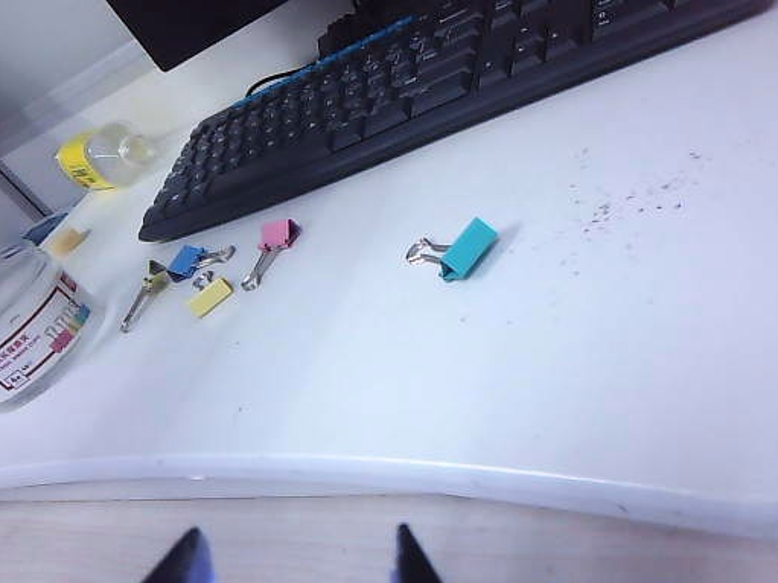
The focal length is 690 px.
Which of the two, the yellow clip @ [216, 291] or the blue clip @ [460, 256], is closer to the gripper's fingertips right now? the blue clip
To get the blue clip @ [460, 256] over to the jar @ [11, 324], would it have to go right or left in the image? left
The jar is staying where it is; to get the blue clip @ [460, 256] there, must it go farther from the camera or closer to it? farther
